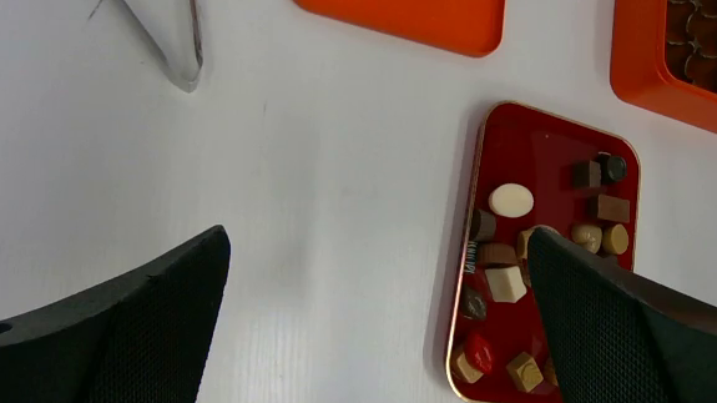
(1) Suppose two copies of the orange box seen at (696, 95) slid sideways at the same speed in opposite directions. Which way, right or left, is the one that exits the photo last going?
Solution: left
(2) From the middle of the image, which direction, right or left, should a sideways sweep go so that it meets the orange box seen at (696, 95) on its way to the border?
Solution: right
